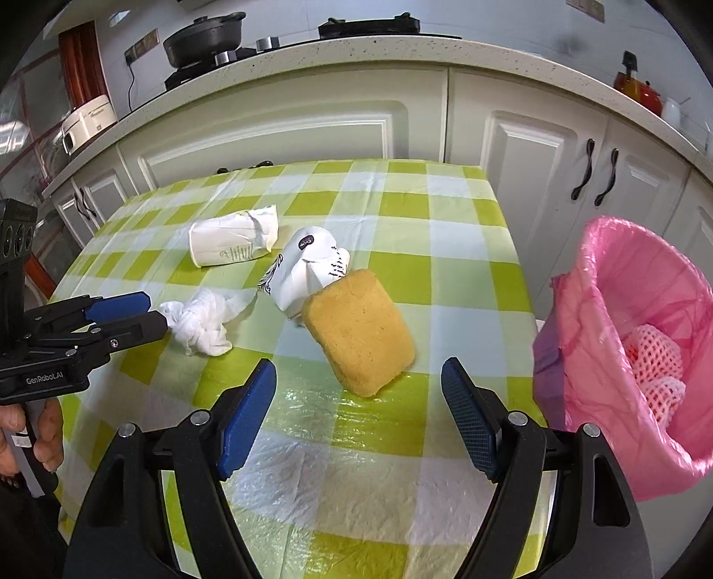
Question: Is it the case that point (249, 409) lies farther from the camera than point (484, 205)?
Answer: No.

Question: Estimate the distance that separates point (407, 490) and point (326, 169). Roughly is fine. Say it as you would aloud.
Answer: Forty-one centimetres.

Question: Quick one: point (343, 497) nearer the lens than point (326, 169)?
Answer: Yes.

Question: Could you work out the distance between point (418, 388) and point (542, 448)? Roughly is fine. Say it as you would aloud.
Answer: Twelve centimetres.

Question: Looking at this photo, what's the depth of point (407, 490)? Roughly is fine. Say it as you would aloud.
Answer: Thirteen centimetres.

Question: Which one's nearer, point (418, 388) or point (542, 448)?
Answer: Point (542, 448).

